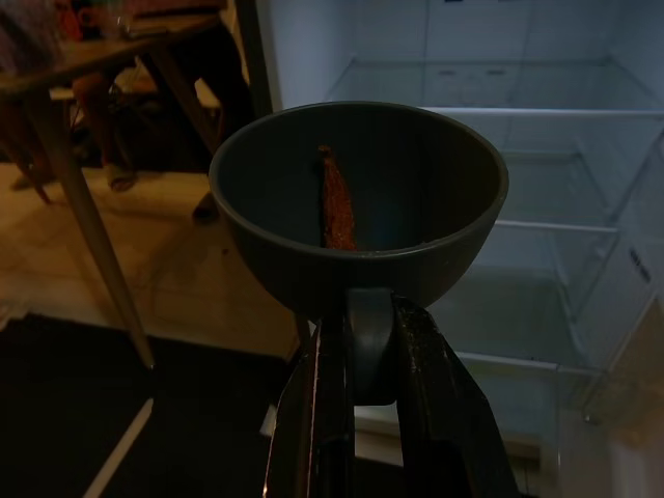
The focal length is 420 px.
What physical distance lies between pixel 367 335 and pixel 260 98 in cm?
44.7

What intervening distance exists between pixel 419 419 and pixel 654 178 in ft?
1.697

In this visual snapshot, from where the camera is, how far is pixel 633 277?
483 millimetres

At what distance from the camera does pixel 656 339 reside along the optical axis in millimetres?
488

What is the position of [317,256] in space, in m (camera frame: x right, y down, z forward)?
(-0.003, 0.003, 0.100)

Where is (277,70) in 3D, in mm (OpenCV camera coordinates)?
(-60, -195, 469)

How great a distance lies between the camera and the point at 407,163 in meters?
0.181

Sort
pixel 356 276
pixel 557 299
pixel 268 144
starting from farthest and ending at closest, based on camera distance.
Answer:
pixel 557 299, pixel 268 144, pixel 356 276

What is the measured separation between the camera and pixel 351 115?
176 mm

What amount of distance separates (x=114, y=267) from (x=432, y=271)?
99.2 centimetres

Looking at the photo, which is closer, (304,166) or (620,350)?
(304,166)

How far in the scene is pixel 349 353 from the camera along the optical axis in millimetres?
82

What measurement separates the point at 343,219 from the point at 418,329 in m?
0.084

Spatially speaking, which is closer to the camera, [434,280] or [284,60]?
[434,280]

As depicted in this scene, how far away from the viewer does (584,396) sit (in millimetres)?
587

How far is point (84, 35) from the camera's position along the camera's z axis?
968mm

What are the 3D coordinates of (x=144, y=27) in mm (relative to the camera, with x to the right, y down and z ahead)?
(-453, -528, 1016)

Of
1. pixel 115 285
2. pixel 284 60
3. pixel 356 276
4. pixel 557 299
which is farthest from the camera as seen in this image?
pixel 115 285

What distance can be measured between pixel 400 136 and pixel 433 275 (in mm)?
85

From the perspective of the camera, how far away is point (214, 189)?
4.74 inches

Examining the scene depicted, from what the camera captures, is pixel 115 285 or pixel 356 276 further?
pixel 115 285

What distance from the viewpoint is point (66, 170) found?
33.75 inches

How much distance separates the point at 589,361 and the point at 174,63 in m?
1.115
